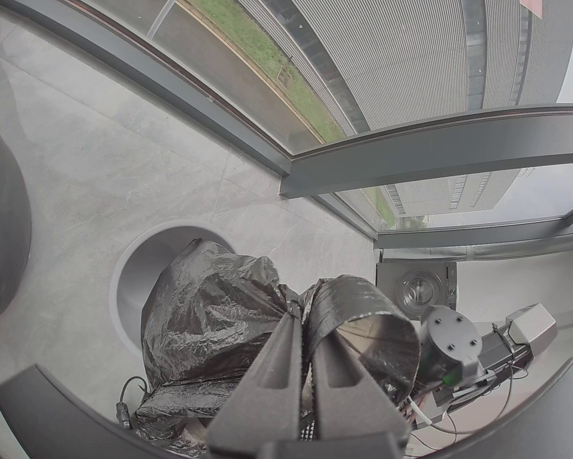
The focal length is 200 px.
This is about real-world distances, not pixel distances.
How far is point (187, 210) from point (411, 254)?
2.073 metres

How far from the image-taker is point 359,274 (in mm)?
1498

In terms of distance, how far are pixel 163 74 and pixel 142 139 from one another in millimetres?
173

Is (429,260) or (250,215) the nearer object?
(250,215)

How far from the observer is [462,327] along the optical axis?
0.125 m

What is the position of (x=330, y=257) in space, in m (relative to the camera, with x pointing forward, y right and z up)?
(1.096, 0.250, -0.161)

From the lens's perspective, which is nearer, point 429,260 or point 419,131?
point 419,131

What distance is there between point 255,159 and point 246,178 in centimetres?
8.2

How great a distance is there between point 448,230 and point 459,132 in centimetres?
129.1

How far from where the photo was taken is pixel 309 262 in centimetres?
92.6

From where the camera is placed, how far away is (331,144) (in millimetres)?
645

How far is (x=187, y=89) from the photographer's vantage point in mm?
409

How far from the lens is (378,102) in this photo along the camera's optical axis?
456mm

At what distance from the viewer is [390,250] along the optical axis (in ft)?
6.462

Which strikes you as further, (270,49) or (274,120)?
(274,120)

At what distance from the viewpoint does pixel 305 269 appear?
899 millimetres

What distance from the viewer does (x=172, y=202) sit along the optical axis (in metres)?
0.454

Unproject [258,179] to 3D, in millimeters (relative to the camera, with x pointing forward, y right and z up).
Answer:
(677, -99, 175)

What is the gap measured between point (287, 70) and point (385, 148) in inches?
14.88

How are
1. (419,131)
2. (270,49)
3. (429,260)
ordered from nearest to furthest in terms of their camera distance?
(270,49)
(419,131)
(429,260)

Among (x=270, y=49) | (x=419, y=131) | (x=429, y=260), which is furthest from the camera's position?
(x=429, y=260)

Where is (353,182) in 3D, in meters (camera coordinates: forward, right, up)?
(0.595, 0.214, 0.148)

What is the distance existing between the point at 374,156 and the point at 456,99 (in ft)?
1.027
